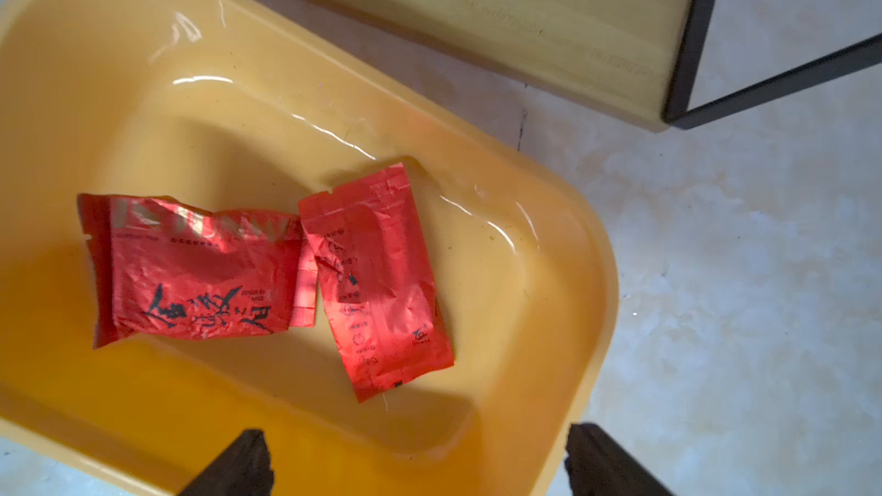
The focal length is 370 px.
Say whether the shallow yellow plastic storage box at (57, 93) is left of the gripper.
yes

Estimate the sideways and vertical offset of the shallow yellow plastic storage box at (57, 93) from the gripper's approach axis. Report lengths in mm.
The gripper should go 148 mm left and 73 mm up.

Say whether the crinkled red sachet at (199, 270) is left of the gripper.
yes

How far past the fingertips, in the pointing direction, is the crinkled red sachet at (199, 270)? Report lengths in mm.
69 mm from the fingertips.

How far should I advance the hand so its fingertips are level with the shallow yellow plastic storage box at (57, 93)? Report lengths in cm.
9.7 cm along the approach axis.

